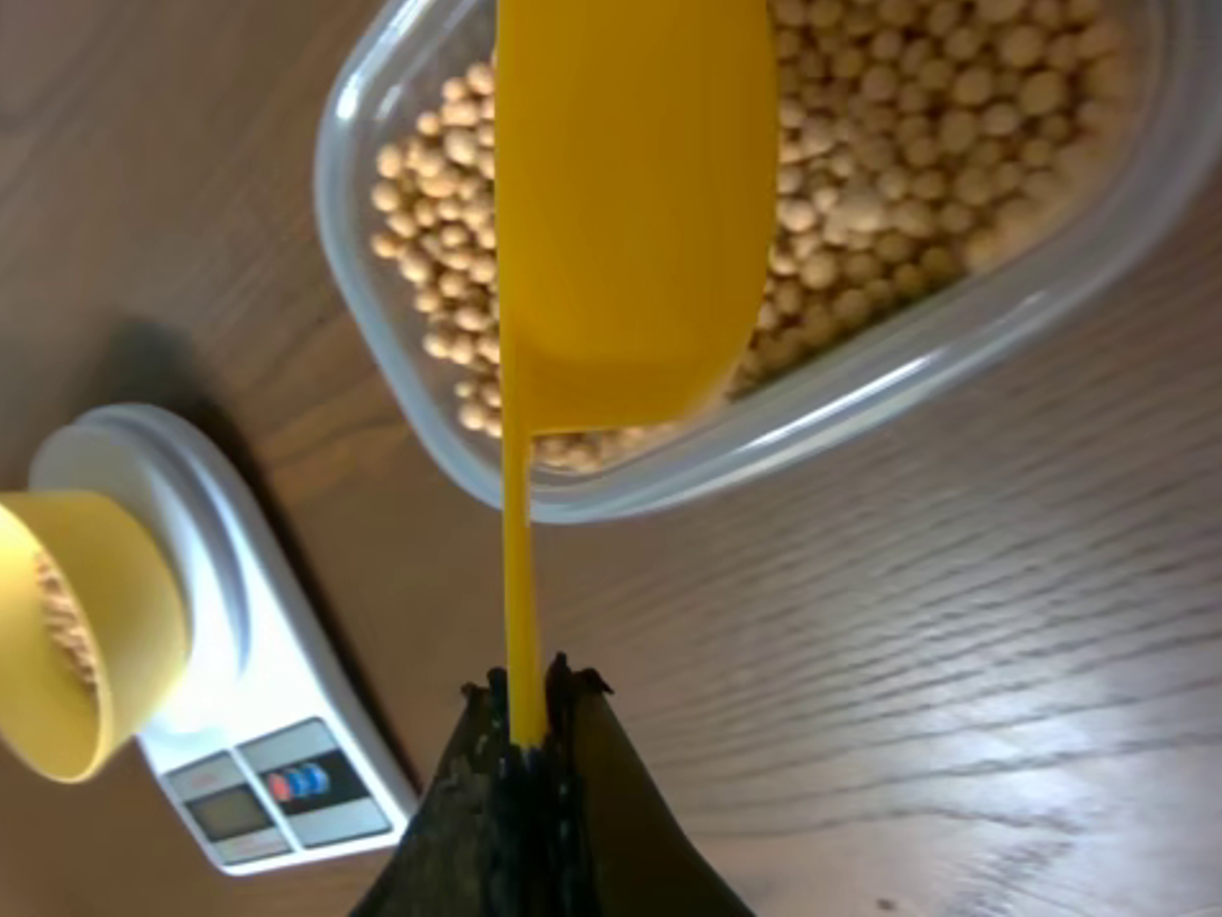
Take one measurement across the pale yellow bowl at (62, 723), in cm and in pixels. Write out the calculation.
Actual size ≈ 10.0 cm
Edge pixels: (1, 495), (125, 742)
Size in pixels = sqrt((125 - 1)^2 + (742 - 495)^2) = 276 px
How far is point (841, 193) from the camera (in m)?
0.159
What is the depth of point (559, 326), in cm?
9.6
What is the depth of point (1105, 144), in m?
0.132
